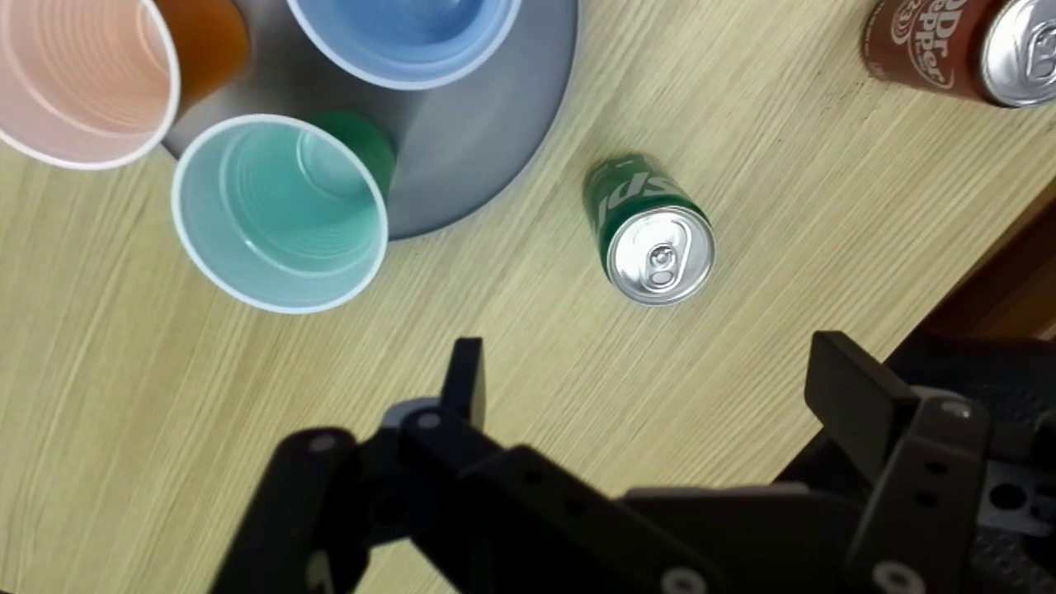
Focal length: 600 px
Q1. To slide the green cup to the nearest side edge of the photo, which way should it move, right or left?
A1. left

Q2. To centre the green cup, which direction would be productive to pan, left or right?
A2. left

